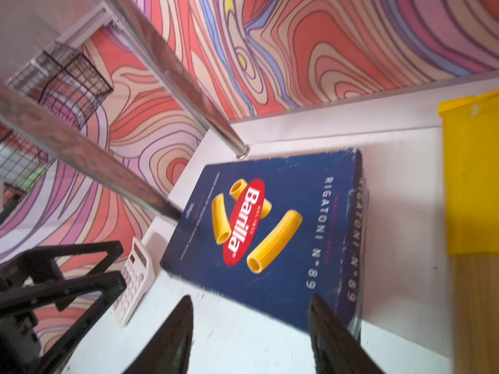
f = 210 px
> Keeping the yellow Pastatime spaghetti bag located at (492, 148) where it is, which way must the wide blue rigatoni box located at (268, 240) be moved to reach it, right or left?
right
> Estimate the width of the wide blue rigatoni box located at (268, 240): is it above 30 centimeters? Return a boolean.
false
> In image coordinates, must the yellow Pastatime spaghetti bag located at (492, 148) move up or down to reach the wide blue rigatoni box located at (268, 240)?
down
